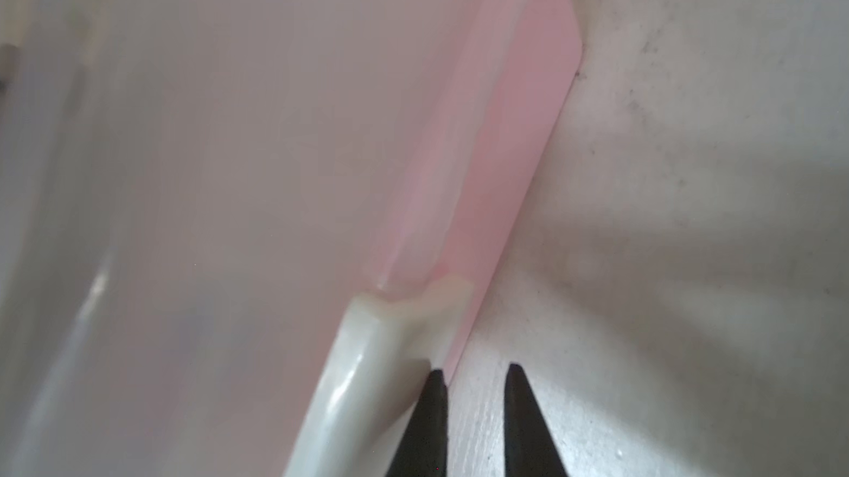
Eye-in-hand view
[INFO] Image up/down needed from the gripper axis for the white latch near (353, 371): up
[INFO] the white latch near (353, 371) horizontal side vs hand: left
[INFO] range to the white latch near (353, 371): 2.8 inches
